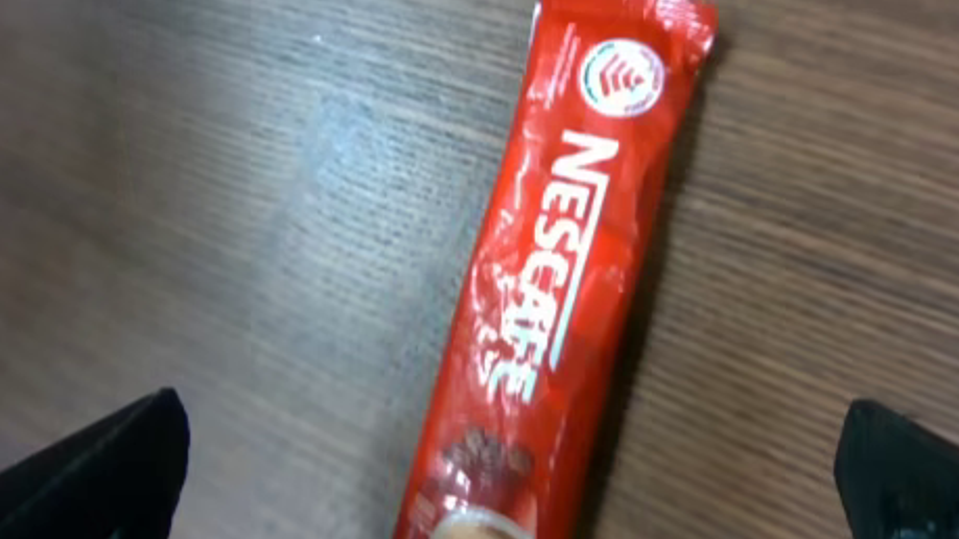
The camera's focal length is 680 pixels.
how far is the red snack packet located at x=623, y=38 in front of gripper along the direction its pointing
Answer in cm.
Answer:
5.7cm
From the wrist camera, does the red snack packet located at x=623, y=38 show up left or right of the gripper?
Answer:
Right
